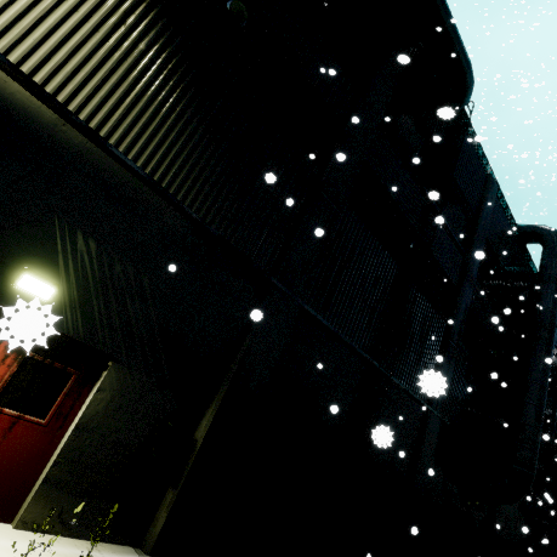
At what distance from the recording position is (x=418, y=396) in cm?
1251

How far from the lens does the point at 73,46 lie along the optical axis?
5323 millimetres

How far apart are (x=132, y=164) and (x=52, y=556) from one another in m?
5.23

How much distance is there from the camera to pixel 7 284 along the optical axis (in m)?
5.03

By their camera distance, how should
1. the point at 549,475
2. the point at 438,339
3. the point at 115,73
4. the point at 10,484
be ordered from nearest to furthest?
the point at 10,484
the point at 115,73
the point at 438,339
the point at 549,475

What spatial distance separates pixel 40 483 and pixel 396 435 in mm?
9279

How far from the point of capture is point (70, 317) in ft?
18.2

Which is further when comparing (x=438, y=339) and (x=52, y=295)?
(x=438, y=339)

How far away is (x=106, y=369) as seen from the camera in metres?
6.01

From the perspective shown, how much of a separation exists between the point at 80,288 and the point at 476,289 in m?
14.6

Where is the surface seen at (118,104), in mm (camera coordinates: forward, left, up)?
(5790, 2443, 2678)

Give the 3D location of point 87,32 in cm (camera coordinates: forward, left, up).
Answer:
(543, 276, 360)

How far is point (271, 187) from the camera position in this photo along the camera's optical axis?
26.1ft

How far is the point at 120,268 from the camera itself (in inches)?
235

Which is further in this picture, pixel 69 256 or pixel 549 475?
pixel 549 475

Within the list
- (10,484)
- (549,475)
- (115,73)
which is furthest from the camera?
(549,475)

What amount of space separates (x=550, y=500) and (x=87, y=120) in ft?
63.3

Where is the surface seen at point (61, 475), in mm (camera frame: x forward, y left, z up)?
(5628, 3003, -2689)

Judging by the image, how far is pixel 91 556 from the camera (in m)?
5.34

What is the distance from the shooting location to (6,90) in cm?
485

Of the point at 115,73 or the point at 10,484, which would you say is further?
the point at 115,73

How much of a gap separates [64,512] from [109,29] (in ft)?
23.0

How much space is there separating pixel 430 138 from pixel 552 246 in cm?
995
